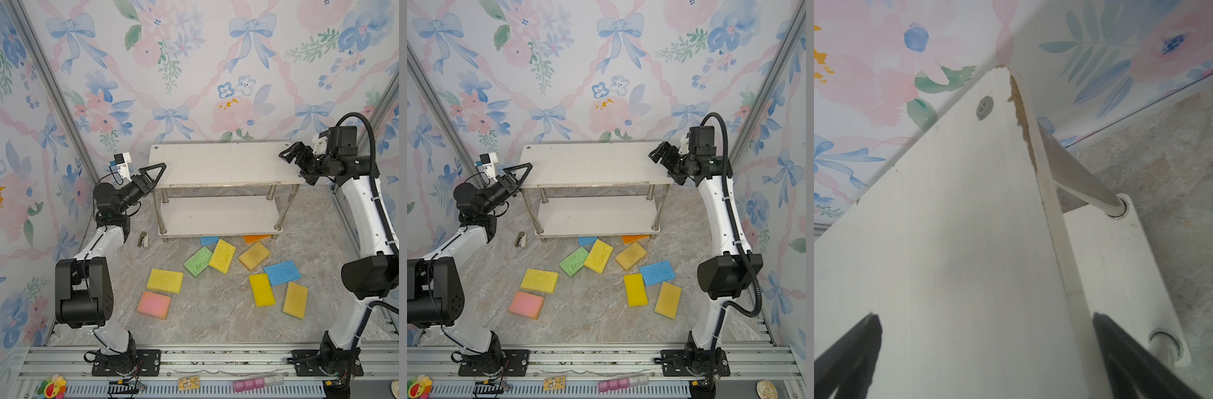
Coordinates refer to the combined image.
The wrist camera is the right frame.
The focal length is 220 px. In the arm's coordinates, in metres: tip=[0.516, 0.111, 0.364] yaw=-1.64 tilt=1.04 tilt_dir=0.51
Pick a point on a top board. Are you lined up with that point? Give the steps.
Top board: at (946, 242)
Where the gripper would land if it went straight down: (1011, 321)
Error right in the picture ~ -0.050 m
Error up in the picture ~ 0.042 m
Picture right, in the arm's axes = (cos(yaw), sin(yaw)) = (cos(-1.64), sin(-1.64)) = (-0.069, -0.998)
Picture up, in the arm's axes = (-sin(yaw), cos(yaw)) = (0.998, -0.069)
Move = error right * picture right + error up * picture up = -0.050 * (-0.069, -0.998) + 0.042 * (0.998, -0.069) = (0.045, 0.047) m
Target = tip + move = (0.516, 0.111) + (0.045, 0.047) = (0.561, 0.158) m
Distance to move = sqrt(0.045**2 + 0.047**2) = 0.065 m
Lined up (within 0.02 m)? 0.065 >= 0.02, so no
